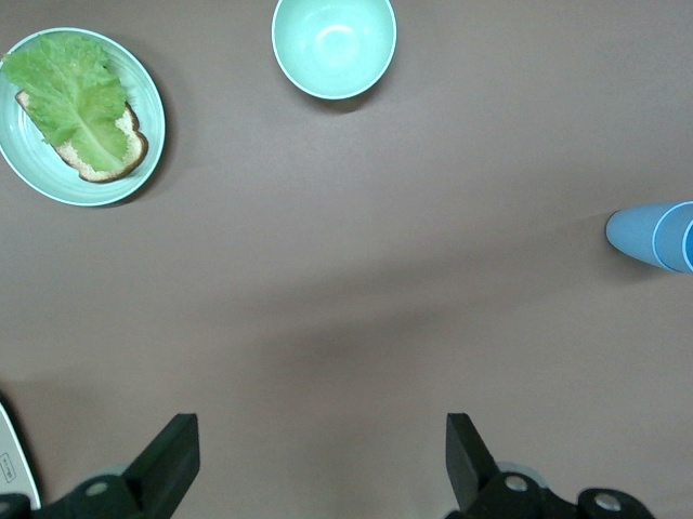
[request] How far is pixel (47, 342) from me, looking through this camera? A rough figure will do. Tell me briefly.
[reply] The z-distance from the camera to pixel (47, 342) is 0.56 m.
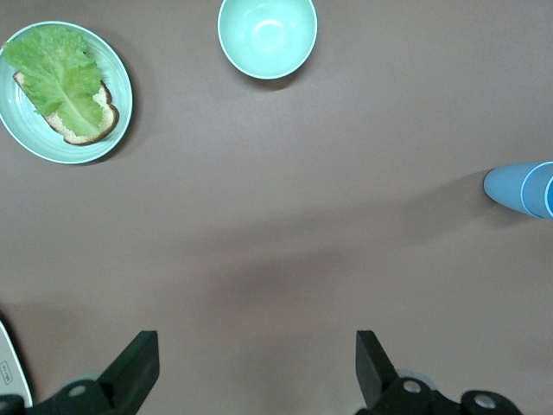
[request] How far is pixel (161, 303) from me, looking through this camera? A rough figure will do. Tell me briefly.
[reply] The z-distance from the camera to pixel (161, 303) is 0.58 m.
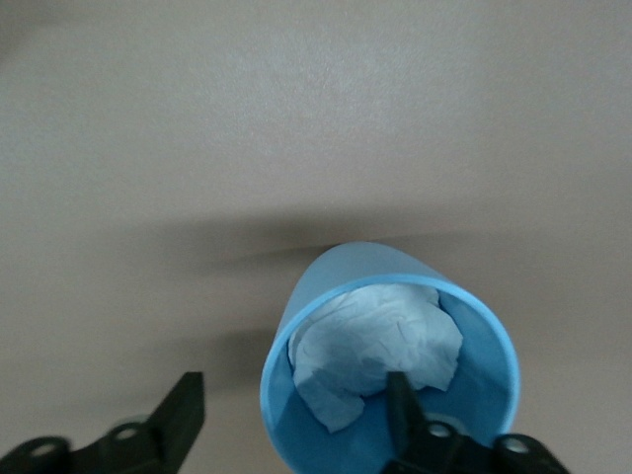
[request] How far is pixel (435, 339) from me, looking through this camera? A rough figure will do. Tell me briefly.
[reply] The z-distance from the camera to pixel (435, 339) is 0.16 m.
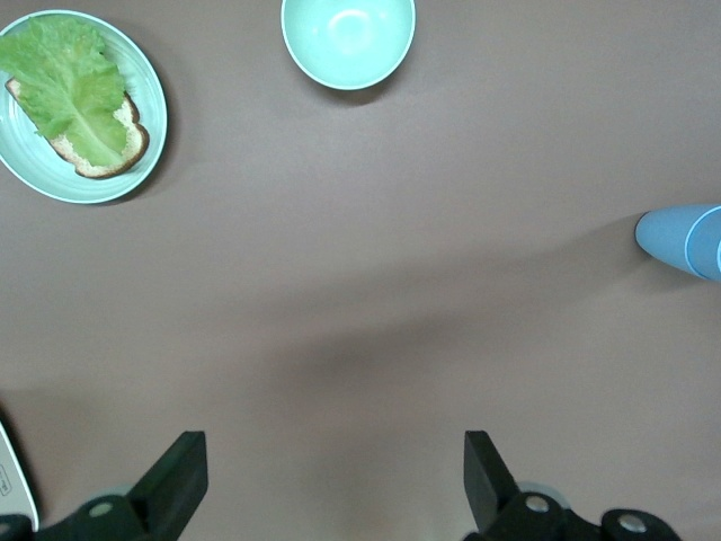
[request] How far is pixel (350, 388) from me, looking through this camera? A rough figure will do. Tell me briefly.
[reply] The z-distance from the camera to pixel (350, 388) is 0.58 m.
